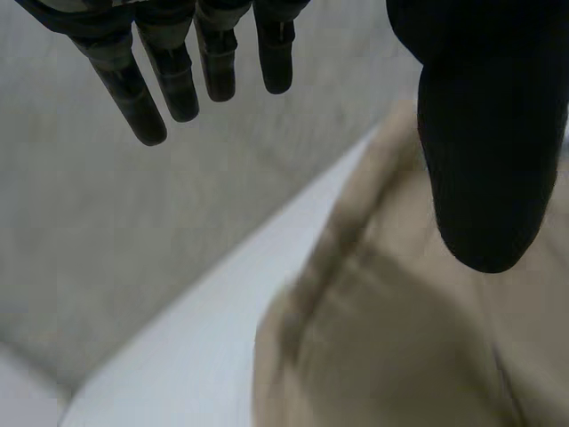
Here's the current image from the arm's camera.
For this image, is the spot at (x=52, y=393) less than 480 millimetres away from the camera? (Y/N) N
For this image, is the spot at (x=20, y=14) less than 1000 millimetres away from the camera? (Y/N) Y
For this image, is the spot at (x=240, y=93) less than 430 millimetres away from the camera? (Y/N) N
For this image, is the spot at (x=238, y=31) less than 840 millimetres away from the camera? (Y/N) Y
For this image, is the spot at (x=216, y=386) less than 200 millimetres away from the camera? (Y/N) N
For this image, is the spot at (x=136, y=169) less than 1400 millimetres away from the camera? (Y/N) Y
